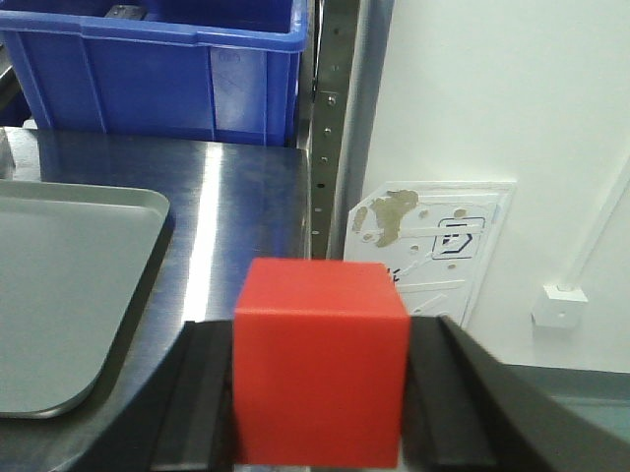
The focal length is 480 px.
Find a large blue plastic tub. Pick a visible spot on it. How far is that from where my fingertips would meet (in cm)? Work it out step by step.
Where the fingertips would meet: at (317, 340), depth ≈ 12.0 cm
Large blue plastic tub: at (204, 69), depth ≈ 53.6 cm
Forward = object depth − fingertip depth = 53.6 − 12.0 = 41.6 cm
Right of the fingertips ≈ -12.5 cm
Down from the fingertips ≈ -19.6 cm
Total distance = √(forward² + right² + down²) = √(41.6² + (-12.5)² + (-19.6)²) = 47.7 cm
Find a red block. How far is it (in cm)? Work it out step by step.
Location: (322, 324)
Opposite edges: (233, 360), (405, 366)
Size in pixels = √((405 − 233)² + (366 − 360)²) = 172 px
Real size ≈ 3.2 cm
Distance from the camera = focal length × real size / size in pixels = 480 × 3.2 / 172 = 8.9 cm
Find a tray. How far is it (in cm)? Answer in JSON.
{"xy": [77, 243], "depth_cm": 41.2}
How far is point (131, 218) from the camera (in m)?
0.446
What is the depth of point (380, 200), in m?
0.880
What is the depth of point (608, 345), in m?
1.169
